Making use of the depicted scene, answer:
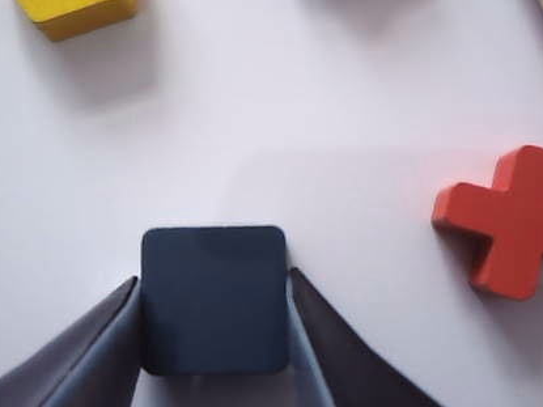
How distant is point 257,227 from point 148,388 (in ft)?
0.17

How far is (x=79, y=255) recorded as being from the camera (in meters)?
0.15

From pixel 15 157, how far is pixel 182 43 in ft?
0.17

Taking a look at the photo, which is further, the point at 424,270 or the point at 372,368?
the point at 424,270

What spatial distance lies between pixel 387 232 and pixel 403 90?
36 mm

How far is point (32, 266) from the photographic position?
14.7 cm

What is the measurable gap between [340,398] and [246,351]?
0.171 ft

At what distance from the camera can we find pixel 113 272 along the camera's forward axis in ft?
0.48

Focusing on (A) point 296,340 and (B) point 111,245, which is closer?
(A) point 296,340

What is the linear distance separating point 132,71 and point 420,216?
81mm

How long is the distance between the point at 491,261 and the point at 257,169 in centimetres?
5.8

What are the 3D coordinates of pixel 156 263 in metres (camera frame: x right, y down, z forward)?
(-0.024, 0.013, 0.124)

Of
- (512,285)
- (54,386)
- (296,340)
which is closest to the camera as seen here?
(54,386)

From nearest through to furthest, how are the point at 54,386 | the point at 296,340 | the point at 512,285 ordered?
the point at 54,386
the point at 296,340
the point at 512,285

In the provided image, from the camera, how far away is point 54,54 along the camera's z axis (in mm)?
151

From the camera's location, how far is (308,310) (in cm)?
10.2

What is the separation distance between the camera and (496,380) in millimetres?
146

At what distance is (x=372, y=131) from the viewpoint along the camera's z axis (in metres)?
0.15

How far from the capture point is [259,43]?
0.15 meters

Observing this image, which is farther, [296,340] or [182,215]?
[182,215]

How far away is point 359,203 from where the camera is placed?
0.488 ft

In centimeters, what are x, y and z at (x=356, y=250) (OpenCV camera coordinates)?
(2.1, 1.2, 14.8)

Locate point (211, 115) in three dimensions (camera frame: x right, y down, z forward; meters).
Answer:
(-0.015, -0.022, 0.150)
